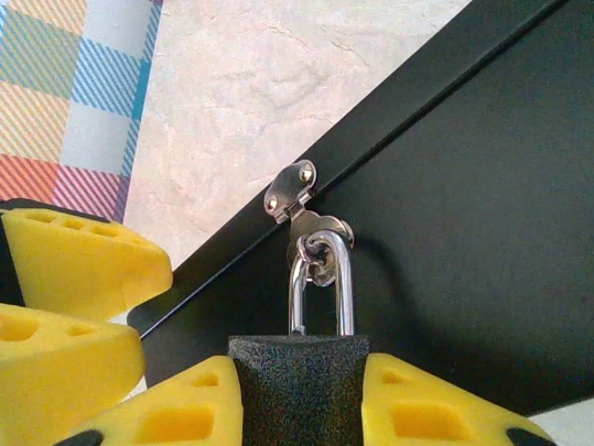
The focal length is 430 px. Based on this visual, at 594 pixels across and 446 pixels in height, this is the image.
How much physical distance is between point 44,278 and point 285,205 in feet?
0.325

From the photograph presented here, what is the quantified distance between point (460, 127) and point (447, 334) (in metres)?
0.048

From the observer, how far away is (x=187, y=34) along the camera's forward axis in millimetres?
530

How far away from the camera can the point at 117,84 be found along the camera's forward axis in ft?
2.036

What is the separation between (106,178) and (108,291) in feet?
1.701

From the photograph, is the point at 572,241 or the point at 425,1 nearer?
the point at 572,241

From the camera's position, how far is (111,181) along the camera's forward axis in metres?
0.638

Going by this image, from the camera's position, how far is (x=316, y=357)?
0.260ft

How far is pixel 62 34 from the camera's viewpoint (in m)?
0.560

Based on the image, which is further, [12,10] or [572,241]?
[12,10]

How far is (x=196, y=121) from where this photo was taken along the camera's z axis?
49.8cm

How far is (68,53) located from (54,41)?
0.069ft

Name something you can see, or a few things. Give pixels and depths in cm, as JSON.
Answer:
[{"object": "hasp", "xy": [302, 200], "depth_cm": 12.8}, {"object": "padlock", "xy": [300, 377], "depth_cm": 8.0}, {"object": "shackle", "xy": [345, 294], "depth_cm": 9.9}, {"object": "box", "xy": [498, 173], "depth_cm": 9.4}]

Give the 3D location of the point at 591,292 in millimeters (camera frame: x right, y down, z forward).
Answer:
(57, 13, 83)

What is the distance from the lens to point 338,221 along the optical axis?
11.5cm

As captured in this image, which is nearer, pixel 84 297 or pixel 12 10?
pixel 84 297

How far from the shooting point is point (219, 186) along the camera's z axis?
1.489 ft

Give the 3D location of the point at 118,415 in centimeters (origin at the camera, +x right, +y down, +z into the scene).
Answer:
(-2.8, 3.0, 6.7)
